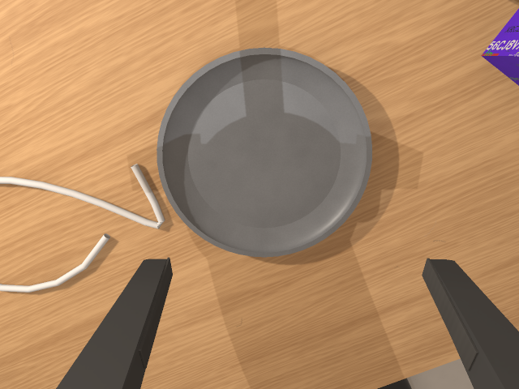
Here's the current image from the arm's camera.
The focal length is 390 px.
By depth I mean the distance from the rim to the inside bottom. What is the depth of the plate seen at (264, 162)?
9 millimetres
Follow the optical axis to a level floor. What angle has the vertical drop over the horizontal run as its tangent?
70 deg
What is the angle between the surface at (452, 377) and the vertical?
0 deg
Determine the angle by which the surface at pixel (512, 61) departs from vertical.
0 deg
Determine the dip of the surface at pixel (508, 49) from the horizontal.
90 deg
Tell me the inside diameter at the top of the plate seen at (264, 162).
132 millimetres
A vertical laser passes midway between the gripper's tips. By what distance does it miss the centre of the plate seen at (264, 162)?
8 millimetres
